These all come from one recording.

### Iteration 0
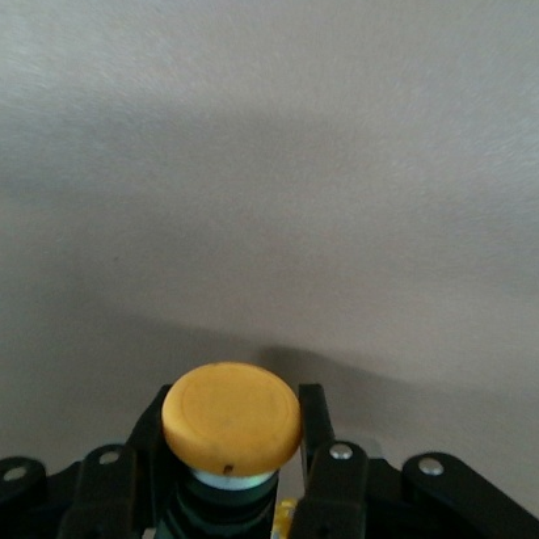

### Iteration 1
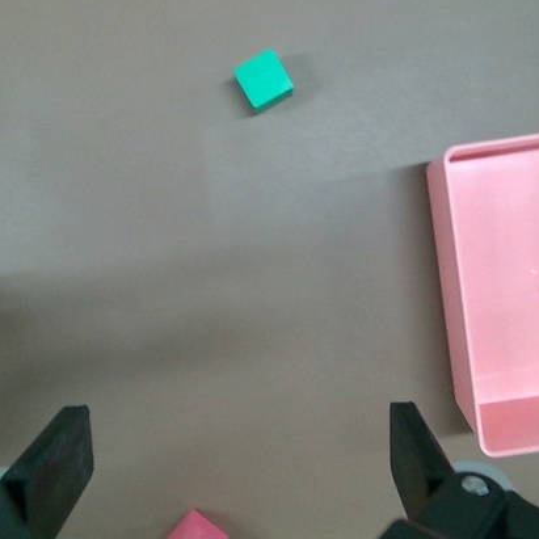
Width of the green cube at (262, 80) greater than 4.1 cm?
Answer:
Yes.
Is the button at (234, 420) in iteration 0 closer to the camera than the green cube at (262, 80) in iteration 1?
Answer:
Yes.
